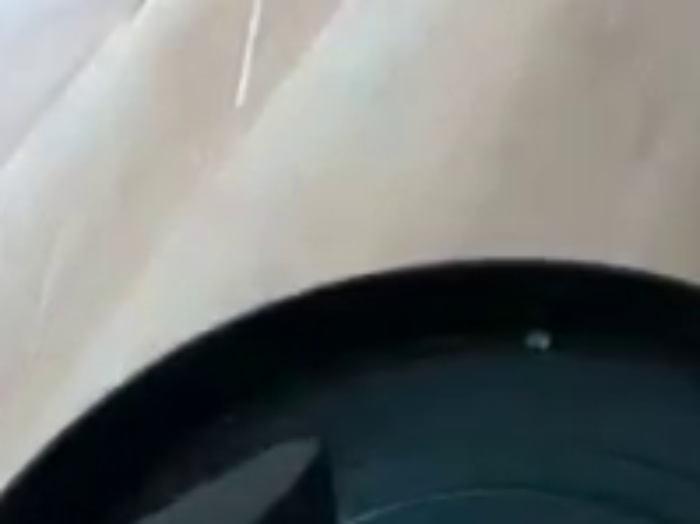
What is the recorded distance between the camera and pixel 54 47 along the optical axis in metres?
0.283

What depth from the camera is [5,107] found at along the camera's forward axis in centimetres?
27.9

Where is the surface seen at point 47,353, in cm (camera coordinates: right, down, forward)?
(-6.2, 1.9, 25.3)

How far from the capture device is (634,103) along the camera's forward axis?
24.3 cm

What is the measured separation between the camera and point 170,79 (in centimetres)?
27.2

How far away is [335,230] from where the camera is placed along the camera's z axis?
0.248 m

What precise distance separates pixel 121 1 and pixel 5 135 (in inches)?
1.62

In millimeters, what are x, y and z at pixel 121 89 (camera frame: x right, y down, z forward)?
(-50, -39, 274)

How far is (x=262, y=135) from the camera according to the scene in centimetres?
26.1

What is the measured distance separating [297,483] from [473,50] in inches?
6.92

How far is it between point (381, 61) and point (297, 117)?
0.023 meters

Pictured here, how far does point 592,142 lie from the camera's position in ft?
0.795

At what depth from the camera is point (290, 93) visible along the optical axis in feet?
0.866

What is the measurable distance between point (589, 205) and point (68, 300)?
113 mm

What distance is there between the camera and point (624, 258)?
230mm

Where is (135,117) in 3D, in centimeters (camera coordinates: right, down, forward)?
(-4.7, -3.2, 27.1)
